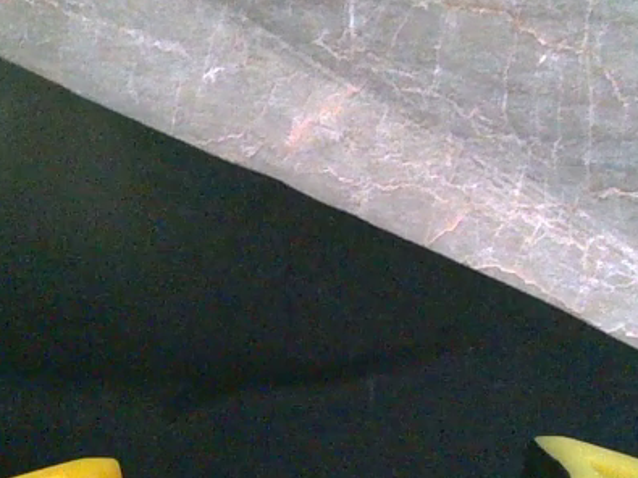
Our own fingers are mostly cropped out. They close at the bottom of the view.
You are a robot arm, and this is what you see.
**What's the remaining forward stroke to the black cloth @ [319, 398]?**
About 7.6cm.

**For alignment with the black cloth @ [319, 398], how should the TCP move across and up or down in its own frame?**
0.1cm to the left, then 5.0cm down.

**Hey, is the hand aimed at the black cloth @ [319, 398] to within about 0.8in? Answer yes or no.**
No.

